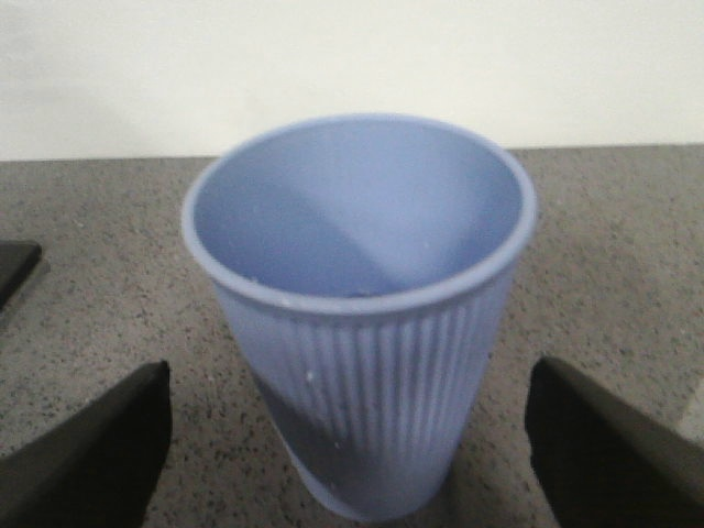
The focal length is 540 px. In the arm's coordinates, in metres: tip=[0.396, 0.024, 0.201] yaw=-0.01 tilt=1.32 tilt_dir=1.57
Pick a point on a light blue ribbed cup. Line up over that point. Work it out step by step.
Light blue ribbed cup: pixel (358, 241)
Going straight down, the gripper lands at: (359, 399)
Gap right in the image ~ 0.001 m
Gap up in the image ~ 0.071 m
Image right, in the arm's axes = (cos(yaw), sin(yaw)) = (cos(-0.01), sin(-0.01)) = (1.000, -0.010)
Image up, in the arm's axes = (-sin(yaw), cos(yaw)) = (0.010, 1.000)
Move = gap right * image right + gap up * image up = 0.001 * (1.000, -0.010) + 0.071 * (0.010, 1.000) = (0.002, 0.071) m
Target = tip + move = (0.396, 0.024) + (0.002, 0.071) = (0.398, 0.095) m
Length of the move = sqrt(0.002**2 + 0.071**2) = 0.071 m
Lined up before the move (within 0.02 m)? 0.071 >= 0.02, so no
